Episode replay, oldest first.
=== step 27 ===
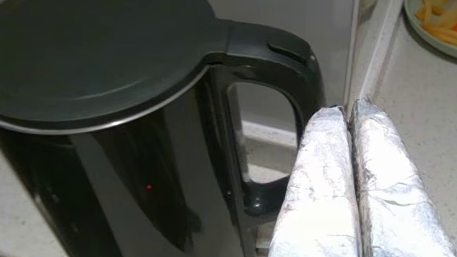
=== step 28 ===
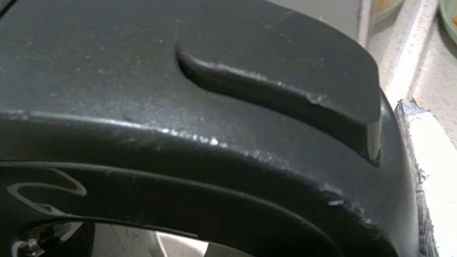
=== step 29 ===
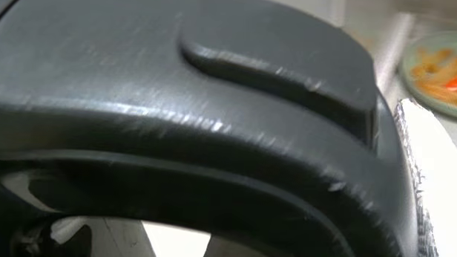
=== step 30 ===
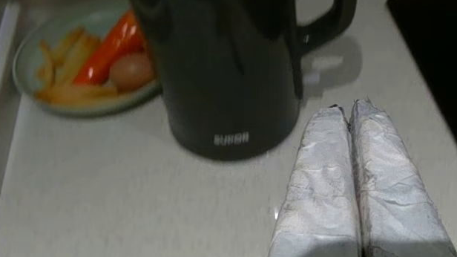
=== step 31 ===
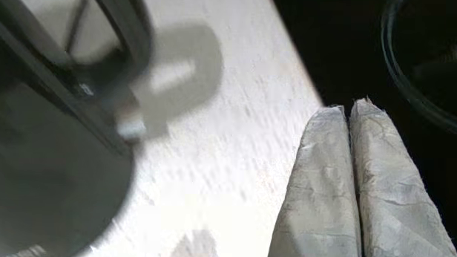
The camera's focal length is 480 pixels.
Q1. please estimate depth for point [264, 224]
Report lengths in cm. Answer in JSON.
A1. {"answer_cm": 33.4}

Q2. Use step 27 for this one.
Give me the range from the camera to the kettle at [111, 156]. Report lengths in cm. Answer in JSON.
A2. {"answer_cm": 23.6}

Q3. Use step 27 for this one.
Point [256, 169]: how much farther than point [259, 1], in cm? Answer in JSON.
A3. {"answer_cm": 11.7}

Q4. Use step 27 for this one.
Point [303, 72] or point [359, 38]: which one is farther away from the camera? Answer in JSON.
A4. {"answer": "point [359, 38]"}

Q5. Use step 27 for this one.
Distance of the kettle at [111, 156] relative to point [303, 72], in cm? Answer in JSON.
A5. {"answer_cm": 10.2}

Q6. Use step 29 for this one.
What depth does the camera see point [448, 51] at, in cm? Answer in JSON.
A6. {"answer_cm": 67.2}

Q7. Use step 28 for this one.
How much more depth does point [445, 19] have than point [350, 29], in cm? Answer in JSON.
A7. {"answer_cm": 24.3}

